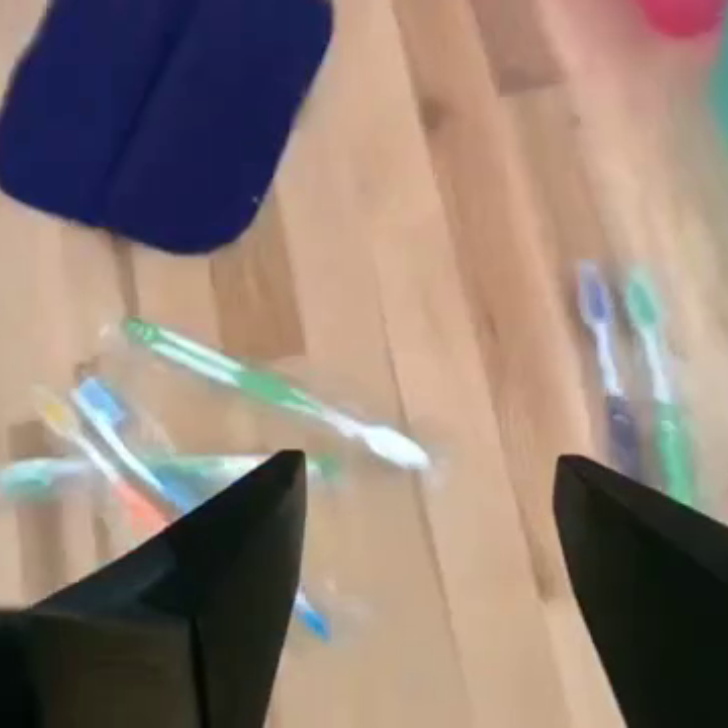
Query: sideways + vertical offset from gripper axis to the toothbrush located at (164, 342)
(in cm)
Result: left 12.4 centimeters; down 5.9 centimeters
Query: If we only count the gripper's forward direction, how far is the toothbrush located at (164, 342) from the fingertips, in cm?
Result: 24.6 centimeters
